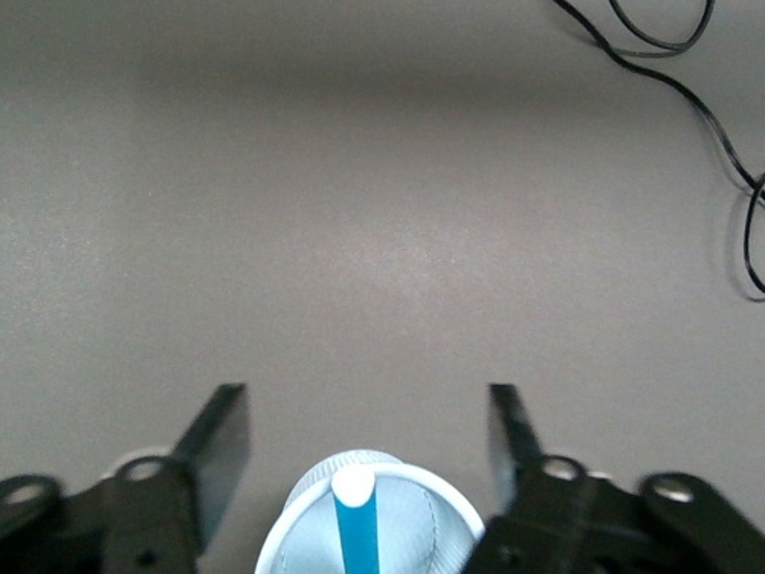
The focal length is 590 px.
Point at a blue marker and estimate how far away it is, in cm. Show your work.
Location: (353, 483)
Endpoints: (338, 521), (376, 518)
Size in the image = √((376 − 338)² + (521 − 518)²) = 38 px
Physical size ≈ 1.3 cm
Depth = focal length × physical size / size in the image = 590 × 1.3 / 38 = 20.2 cm
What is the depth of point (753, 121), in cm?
41.0
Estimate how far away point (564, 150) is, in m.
0.381
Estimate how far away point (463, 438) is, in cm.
31.9
